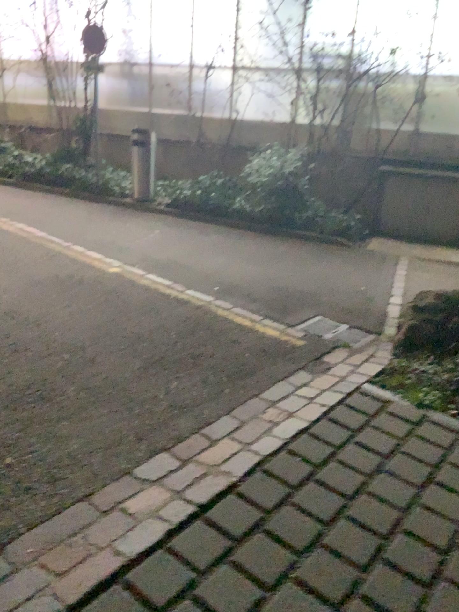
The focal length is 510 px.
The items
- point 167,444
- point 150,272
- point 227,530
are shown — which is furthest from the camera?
point 150,272

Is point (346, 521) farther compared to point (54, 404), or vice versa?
point (54, 404)

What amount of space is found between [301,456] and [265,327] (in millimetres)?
1576

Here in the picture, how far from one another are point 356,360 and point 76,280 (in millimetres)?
2517

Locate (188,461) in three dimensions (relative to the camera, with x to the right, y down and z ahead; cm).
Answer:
(-18, 72, 229)

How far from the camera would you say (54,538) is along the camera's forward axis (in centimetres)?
182

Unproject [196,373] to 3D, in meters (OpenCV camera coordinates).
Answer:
(-0.20, 0.45, 3.10)

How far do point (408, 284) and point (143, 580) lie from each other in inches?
158

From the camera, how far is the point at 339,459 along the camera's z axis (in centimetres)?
238

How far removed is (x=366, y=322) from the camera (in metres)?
4.18

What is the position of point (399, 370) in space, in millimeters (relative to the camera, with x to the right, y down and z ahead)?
(1122, 468, 3363)

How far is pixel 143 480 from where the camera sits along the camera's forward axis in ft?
7.00

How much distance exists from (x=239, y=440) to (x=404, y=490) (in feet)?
2.53

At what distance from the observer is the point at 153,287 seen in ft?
14.7

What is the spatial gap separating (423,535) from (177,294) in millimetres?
2812

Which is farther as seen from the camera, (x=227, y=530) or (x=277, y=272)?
(x=277, y=272)

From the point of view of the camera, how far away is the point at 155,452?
2.34m

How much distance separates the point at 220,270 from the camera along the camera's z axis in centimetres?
492

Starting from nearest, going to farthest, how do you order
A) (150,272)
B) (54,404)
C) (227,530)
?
(227,530)
(54,404)
(150,272)

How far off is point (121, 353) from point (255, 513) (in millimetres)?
1547

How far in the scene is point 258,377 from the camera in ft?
10.3

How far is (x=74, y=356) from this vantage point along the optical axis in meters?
3.13

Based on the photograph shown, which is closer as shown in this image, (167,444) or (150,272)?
(167,444)
